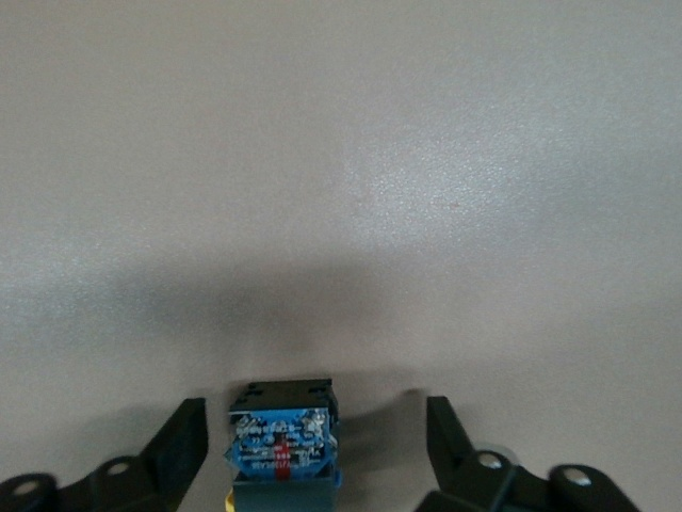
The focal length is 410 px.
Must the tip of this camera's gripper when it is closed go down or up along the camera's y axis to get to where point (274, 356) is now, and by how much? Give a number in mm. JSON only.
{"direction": "up", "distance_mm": 22}

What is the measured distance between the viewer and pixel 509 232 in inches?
6.02

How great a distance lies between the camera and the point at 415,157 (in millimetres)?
152

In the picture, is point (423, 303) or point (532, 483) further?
point (423, 303)

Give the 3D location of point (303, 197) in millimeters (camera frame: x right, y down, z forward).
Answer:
(-15, -22, 153)

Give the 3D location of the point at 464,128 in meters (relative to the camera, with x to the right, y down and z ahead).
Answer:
(0.044, -0.048, 0.152)

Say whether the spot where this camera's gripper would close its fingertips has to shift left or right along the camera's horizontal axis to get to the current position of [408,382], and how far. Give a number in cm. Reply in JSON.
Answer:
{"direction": "right", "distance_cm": 3.5}

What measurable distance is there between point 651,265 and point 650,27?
0.087 m

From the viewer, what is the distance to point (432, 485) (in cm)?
15.6

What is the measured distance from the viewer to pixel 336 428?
0.482 feet

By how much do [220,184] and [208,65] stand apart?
4.4cm

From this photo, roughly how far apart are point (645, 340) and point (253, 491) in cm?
15.0

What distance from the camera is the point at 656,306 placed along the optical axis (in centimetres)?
15.3

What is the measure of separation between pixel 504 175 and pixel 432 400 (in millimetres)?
86

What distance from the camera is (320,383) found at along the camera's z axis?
152 mm

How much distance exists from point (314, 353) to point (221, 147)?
8.4 centimetres

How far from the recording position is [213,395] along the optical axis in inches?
6.14

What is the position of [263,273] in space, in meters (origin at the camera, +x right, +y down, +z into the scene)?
(-0.030, 0.006, 0.154)

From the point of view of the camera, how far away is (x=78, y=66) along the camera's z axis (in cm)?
15.2

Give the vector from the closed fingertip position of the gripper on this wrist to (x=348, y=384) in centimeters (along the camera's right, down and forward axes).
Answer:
(1.3, -1.2, -0.8)

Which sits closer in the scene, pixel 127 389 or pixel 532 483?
pixel 532 483

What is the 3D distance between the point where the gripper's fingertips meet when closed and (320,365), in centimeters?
2.1

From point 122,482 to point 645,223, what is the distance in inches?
7.39

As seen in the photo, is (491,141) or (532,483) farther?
(491,141)

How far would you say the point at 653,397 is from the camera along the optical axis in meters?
0.154
